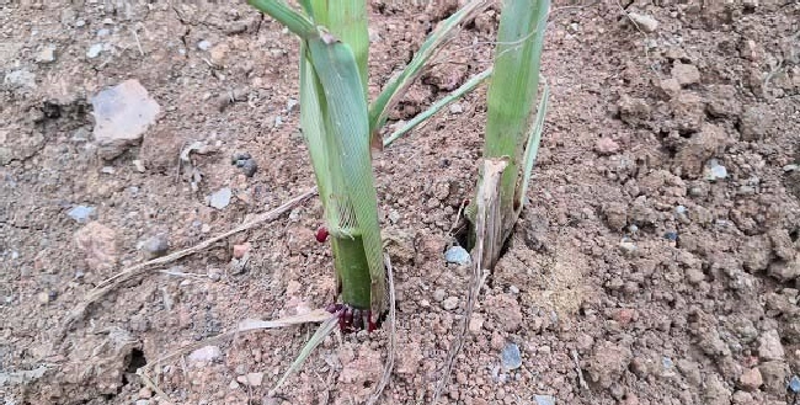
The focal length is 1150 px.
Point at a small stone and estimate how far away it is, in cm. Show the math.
Pixel: (122, 117)
Edge pixels: (100, 156), (140, 84)
Span in the image = √((140 − 100)² + (156 − 84)²) = 82 px
Actual span ≈ 4.0 cm
Depth = focal length × actual span ÷ span in the image = 1150 × 4.0 ÷ 82 = 56.1 cm
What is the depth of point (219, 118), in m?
0.558
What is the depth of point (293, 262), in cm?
49.2
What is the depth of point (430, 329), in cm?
46.5
